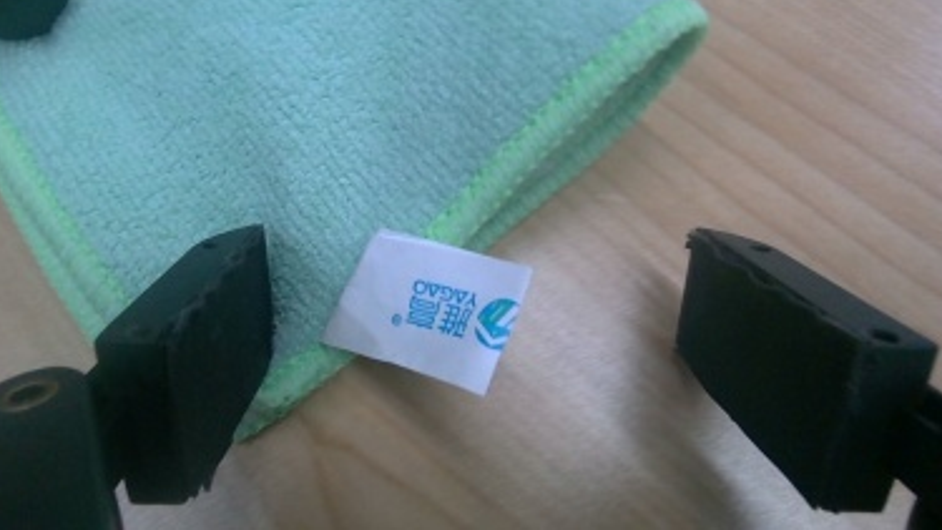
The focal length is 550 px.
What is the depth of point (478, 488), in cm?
9.8
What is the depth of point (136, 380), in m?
0.061
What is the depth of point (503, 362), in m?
0.107
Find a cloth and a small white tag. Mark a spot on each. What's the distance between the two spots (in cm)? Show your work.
Cloth: pixel (330, 84), depth ≈ 11.6 cm
Small white tag: pixel (430, 300), depth ≈ 10.1 cm
Offset in the image plane ≈ 4.9 cm
Depth offset = 11.6 - 10.1 = 1.5 cm
Straight-line distance = sqrt(offset in the image plane^2 + depth offset^2) = sqrt(4.9^2 + 1.5^2) = 5.1 cm
